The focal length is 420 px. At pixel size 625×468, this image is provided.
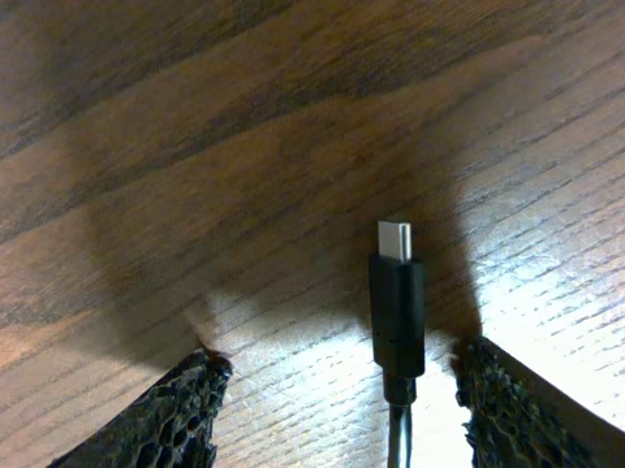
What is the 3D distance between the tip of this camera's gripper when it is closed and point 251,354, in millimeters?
18

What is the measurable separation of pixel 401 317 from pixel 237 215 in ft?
0.124

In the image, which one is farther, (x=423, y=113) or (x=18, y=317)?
(x=18, y=317)

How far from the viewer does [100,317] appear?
0.312 ft

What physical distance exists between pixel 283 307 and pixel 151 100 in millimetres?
48

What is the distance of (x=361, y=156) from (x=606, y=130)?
0.145 ft

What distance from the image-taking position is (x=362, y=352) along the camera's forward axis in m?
0.095

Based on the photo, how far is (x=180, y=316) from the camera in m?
0.094

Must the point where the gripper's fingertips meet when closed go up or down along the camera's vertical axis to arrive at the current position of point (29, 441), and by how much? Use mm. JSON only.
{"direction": "down", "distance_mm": 20}

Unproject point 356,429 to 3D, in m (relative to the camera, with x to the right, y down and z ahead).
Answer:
(0.011, 0.049, 0.104)

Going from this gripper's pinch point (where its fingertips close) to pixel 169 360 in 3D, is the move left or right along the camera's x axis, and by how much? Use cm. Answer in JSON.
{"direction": "left", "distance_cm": 3.6}

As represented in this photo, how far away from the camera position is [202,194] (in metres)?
0.083

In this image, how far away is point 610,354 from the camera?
92mm

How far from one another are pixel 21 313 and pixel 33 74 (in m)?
0.053

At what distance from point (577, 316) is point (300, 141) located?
7.0 centimetres

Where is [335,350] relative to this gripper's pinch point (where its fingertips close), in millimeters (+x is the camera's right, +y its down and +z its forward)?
(2, -8, 0)

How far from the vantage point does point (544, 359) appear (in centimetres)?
9.4

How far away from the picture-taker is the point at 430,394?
99 mm

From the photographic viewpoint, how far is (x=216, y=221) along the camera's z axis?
0.277 ft

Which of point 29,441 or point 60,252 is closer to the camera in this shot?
point 60,252

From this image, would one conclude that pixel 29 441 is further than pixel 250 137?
Yes

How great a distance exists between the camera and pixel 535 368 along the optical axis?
95 mm

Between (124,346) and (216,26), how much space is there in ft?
0.235

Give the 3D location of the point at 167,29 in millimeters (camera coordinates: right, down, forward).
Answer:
(-24, -34, 71)

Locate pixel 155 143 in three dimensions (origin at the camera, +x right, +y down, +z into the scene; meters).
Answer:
(-0.029, -0.017, 0.079)
